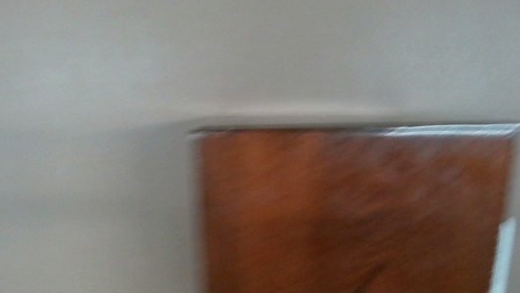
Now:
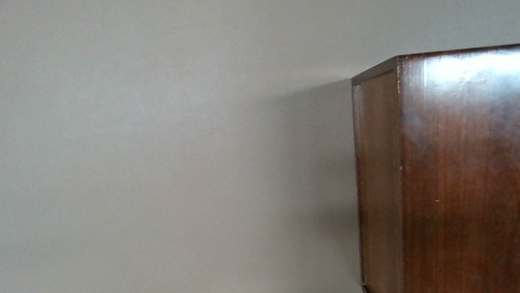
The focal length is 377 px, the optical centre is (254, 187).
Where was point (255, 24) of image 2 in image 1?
[102, 43]
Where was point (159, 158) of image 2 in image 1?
out of view
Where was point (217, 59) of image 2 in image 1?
[56, 81]
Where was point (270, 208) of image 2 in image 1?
[121, 255]
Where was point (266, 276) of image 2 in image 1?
out of view
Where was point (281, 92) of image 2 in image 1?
[133, 126]
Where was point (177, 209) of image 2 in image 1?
[13, 249]
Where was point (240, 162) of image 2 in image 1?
[86, 202]
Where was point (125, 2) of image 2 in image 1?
out of view
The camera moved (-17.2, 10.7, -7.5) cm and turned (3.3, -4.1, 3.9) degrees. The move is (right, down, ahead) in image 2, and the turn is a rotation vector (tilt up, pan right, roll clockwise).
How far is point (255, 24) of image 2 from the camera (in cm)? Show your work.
In image 1: (102, 43)
Lens distortion: small
Without the rotation = (102, 43) rotated by (-3.3, 4.1, -3.9) degrees = (127, 80)
Disparity in x = 127 - 255 = -128 px
Pixels from centre = 127 - 254 = -127 px
Depth = (focal length * move right - pixels from centre * move ahead) / disparity = (377 * (-17.2) - (-127) * (-7.5)) / (-128) = (-6484.4 - 952.5) / (-128) = -7436.9 / (-128) = 58.1 cm
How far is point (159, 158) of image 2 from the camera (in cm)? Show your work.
In image 1: out of view, so can't triangulate
Depth by eye ≈ 61.7 cm
